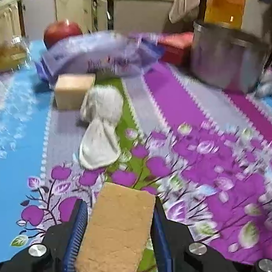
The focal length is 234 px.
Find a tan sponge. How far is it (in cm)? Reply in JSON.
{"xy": [116, 237], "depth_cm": 9.2}
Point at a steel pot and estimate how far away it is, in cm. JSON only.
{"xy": [226, 58], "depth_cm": 30.7}
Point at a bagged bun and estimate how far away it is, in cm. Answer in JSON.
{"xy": [2, 56], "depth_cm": 36.7}
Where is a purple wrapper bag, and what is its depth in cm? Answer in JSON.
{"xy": [100, 54], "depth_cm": 31.1}
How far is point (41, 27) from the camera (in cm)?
246.3
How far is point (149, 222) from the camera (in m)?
0.098
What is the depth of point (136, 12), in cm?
132.9
